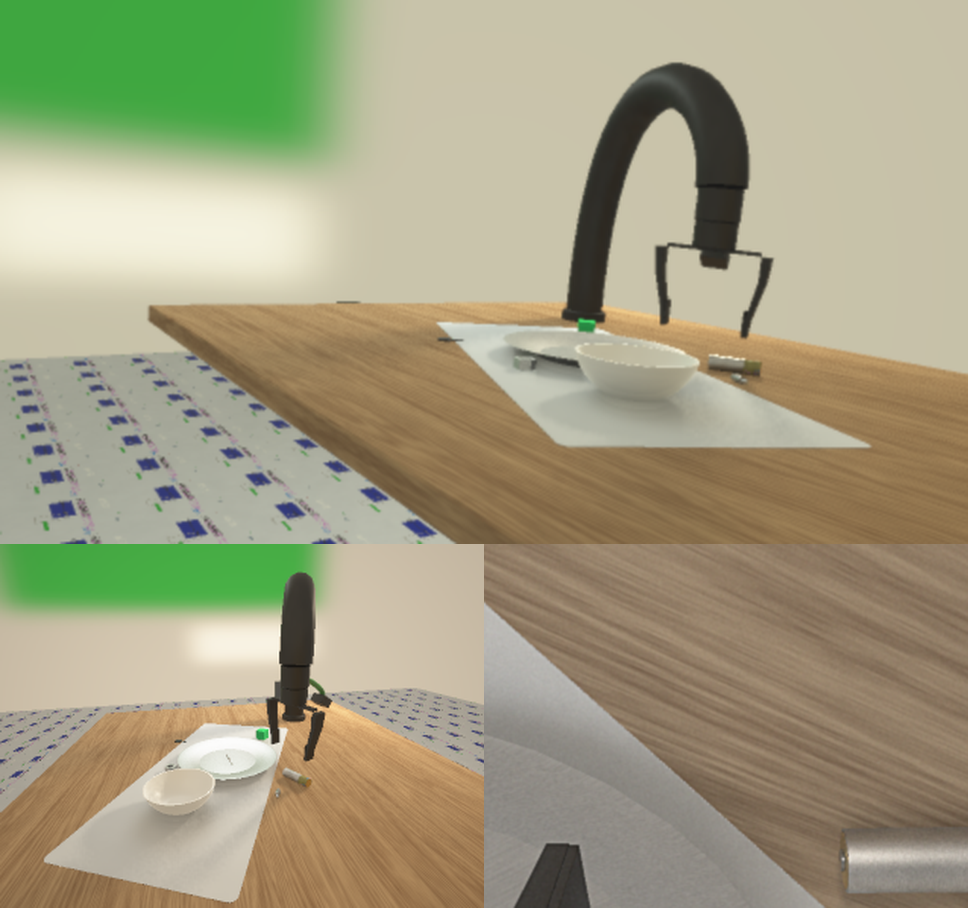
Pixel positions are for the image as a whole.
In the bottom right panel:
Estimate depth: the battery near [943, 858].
17.9 centimeters
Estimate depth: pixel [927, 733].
17.3 centimeters
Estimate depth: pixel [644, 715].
17.5 centimeters
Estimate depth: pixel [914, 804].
19.0 centimeters
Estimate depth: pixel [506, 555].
14.8 centimeters
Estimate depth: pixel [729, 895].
19.1 centimeters
